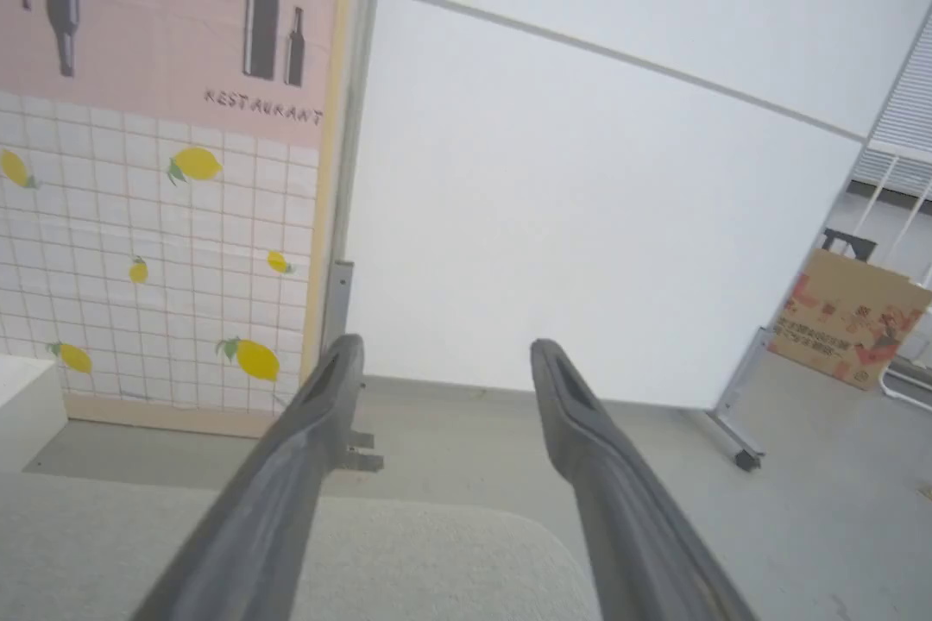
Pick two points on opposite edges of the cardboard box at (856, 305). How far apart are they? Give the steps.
True size ~ 49.3 cm
Opposite edges: (824, 371), (876, 266)
Size in pixels = sqrt((876 - 824)**2 + (371 - 266)**2) = 117 px
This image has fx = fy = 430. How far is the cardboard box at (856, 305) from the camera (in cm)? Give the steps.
Depth = focal length * true size / size in pixels = 430 * 49.3 / 117 = 181.2 cm
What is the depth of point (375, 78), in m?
0.82
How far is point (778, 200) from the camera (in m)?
1.00
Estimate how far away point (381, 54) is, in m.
0.81
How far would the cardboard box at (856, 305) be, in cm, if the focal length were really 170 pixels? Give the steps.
Depth = focal length * true size / size in pixels = 170 * 49.3 / 117 = 71.6 cm
